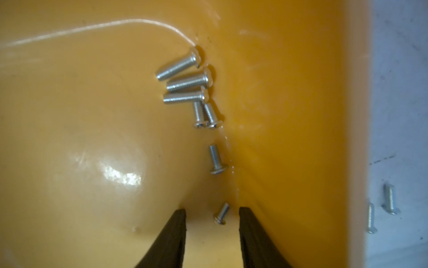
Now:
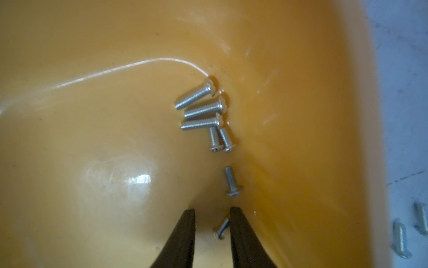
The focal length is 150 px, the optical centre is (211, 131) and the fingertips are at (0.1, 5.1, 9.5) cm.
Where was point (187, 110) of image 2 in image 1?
[170, 82]
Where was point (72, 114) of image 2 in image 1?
[37, 82]
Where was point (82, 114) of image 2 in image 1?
[49, 82]
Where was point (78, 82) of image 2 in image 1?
[40, 39]
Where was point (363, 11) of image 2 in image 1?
out of view
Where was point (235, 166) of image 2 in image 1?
[220, 143]
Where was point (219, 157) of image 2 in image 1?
[203, 133]
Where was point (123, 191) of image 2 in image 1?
[99, 168]
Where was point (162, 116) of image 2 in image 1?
[143, 88]
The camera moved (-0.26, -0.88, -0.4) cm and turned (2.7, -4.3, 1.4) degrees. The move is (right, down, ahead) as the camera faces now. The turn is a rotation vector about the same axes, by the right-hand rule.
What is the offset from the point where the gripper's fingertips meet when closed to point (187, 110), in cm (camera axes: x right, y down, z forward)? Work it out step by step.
Same point in image 1: (170, 82)
Lens distortion: small, but non-square pixels can throw off triangulation
Depth ≈ 8.6 cm
Right of the camera = (x − centre x) × depth ÷ focal length = (187 − 211) × 8.6 ÷ 150 = -1.4 cm
Down from the camera = (y − centre y) × depth ÷ focal length = (110 − 131) × 8.6 ÷ 150 = -1.2 cm
From the fingertips = (right, down, depth) − fingertips = (-1.4, -1.2, 8.6) − (0.1, 5.1, 9.5) = (-1.5, -6.3, -0.9) cm
If I closed now, would that point be between the fingertips? no
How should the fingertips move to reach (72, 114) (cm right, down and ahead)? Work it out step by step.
Same point in image 1: (37, 82)
Lens distortion: small, but non-square pixels can throw off triangulation
Depth ≈ 8.1 cm
Right of the camera = (x − centre x) × depth ÷ focal length = (72 − 211) × 8.1 ÷ 150 = -7.5 cm
Down from the camera = (y − centre y) × depth ÷ focal length = (114 − 131) × 8.1 ÷ 150 = -0.9 cm
From the fingertips = (right, down, depth) − fingertips = (-7.5, -0.9, 8.1) − (0.1, 5.1, 9.5) = (-7.6, -6.0, -1.4) cm
If I closed now, would that point be between the fingertips? no
